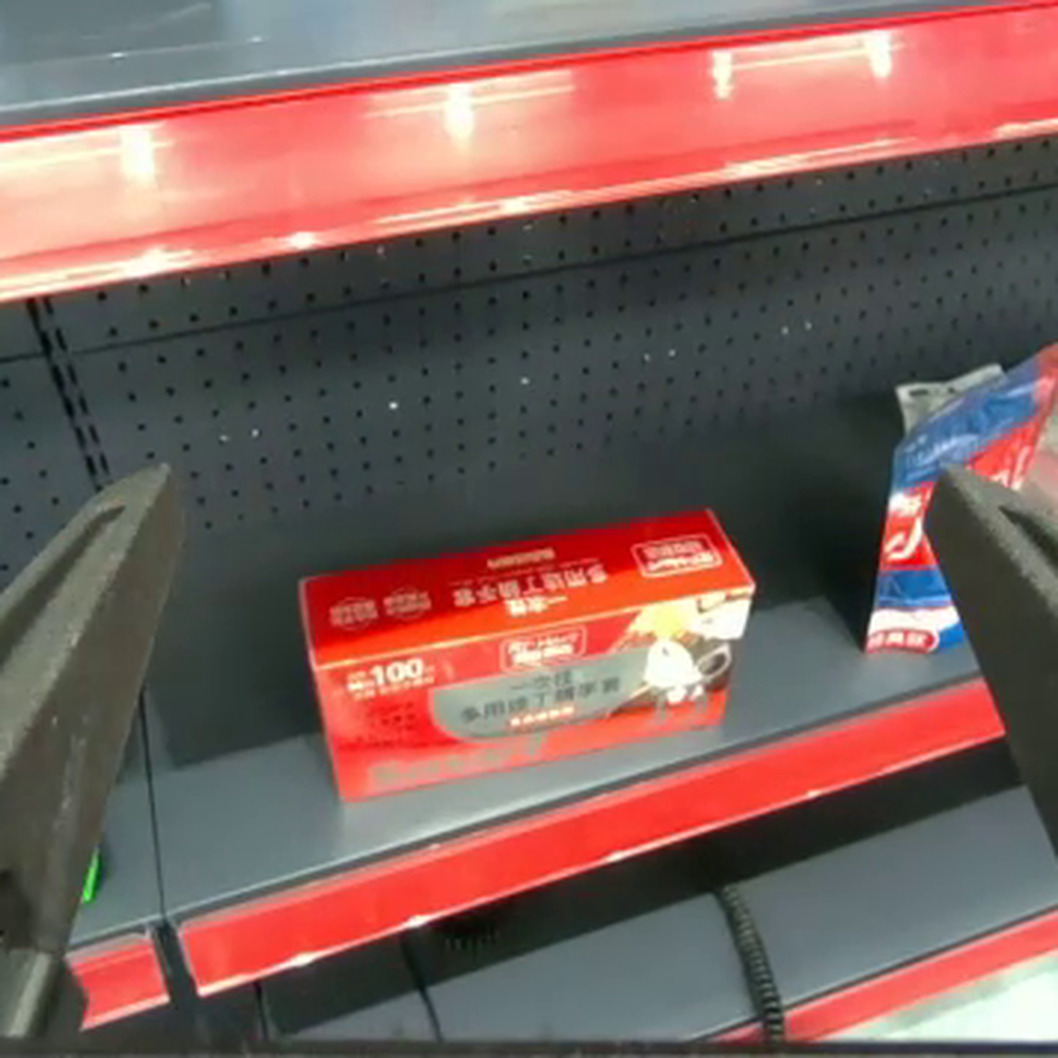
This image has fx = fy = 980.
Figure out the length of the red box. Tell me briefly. around 237 millimetres
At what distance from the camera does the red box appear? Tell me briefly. Estimated at 516 millimetres.
